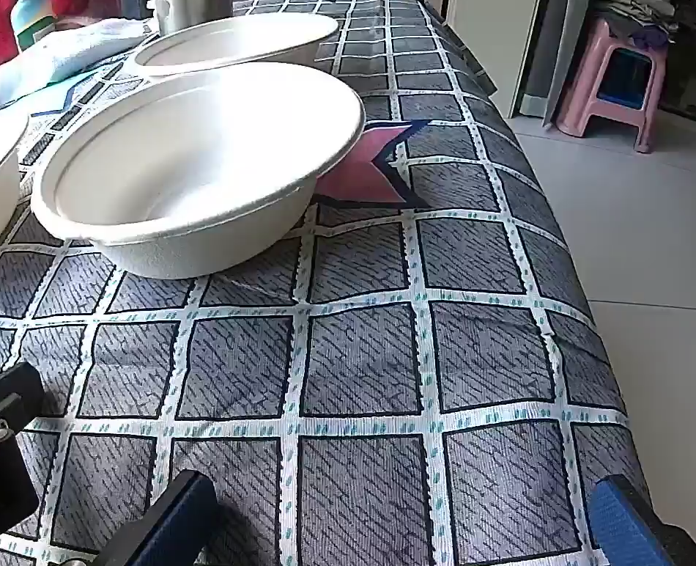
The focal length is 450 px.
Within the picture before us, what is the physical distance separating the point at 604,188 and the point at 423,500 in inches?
87.73

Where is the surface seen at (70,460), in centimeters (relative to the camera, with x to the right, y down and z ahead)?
(-14.7, 8.4, 19.1)

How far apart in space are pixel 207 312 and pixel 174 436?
74mm

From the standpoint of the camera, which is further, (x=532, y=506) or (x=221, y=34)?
(x=221, y=34)

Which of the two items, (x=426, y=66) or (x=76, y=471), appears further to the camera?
(x=426, y=66)

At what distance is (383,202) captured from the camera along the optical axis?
0.308 meters

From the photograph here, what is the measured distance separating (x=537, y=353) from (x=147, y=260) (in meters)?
0.213

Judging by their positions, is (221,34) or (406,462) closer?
(406,462)

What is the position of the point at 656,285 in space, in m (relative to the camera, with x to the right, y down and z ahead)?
(1.225, -0.026, 1.520)

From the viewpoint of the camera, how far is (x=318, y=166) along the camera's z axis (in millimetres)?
227

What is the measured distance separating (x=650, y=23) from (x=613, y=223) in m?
1.298

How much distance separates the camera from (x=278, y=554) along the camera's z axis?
16.4cm

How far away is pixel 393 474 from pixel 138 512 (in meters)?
0.121

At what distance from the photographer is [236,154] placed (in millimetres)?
330

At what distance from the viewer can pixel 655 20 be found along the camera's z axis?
1788 millimetres

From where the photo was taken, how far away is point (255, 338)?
0.778ft

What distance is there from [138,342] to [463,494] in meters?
0.189

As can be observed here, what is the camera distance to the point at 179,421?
8.09 inches

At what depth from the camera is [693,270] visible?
62.48 inches

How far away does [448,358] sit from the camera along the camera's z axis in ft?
0.725

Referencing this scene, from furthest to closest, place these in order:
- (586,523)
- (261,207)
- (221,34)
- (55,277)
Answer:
(221,34) > (55,277) > (261,207) > (586,523)

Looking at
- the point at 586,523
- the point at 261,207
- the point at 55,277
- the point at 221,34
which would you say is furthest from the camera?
the point at 221,34

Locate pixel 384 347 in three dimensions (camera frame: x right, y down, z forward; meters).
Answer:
(0.018, 0.033, 0.229)
